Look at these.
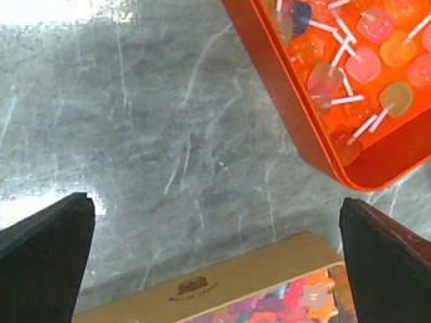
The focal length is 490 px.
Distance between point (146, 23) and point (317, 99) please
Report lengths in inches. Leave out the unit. 4.4
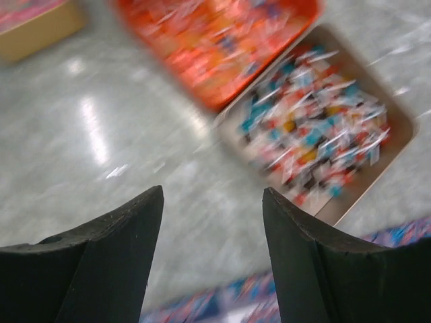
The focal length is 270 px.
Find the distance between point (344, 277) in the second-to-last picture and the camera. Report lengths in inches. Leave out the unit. 13.2
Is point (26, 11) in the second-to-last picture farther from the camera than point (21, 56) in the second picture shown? no
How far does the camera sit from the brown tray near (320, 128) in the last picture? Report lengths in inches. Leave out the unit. 13.9
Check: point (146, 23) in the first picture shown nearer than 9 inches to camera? no
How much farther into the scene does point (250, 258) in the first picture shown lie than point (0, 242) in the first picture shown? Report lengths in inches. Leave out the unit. 8.6
